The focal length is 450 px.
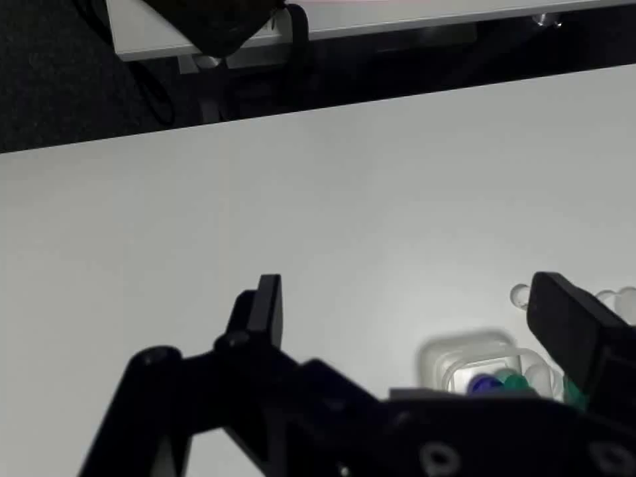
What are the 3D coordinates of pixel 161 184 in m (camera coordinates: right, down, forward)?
(-0.168, -0.058, 0.488)

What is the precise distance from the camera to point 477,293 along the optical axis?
52.5cm

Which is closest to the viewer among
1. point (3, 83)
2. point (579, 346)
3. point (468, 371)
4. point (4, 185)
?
point (579, 346)

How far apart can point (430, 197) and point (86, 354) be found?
416 millimetres

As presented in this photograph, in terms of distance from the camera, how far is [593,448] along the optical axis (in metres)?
0.072

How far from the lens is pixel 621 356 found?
0.351 ft

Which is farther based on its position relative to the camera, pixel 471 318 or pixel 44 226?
pixel 471 318

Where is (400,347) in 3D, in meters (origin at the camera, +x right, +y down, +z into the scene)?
(0.095, 0.125, 0.521)

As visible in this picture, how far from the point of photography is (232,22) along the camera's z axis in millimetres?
529

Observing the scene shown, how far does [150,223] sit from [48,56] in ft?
3.669

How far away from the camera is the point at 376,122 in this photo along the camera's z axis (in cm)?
50.5

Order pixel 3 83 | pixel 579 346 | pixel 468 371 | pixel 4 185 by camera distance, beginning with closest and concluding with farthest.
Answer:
pixel 579 346
pixel 4 185
pixel 468 371
pixel 3 83

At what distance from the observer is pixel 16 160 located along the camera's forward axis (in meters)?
0.474

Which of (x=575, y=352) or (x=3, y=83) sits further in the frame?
(x=3, y=83)

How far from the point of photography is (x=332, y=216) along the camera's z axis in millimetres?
506

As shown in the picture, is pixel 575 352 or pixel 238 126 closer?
pixel 575 352

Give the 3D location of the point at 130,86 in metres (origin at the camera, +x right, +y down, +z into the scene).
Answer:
(-0.544, -0.442, 1.316)

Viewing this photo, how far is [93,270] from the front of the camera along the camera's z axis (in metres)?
0.486

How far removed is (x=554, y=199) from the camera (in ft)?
1.733

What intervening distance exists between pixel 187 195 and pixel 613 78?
507 millimetres

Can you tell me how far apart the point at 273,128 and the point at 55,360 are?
0.342m

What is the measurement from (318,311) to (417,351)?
12.5 centimetres

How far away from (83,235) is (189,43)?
0.855ft
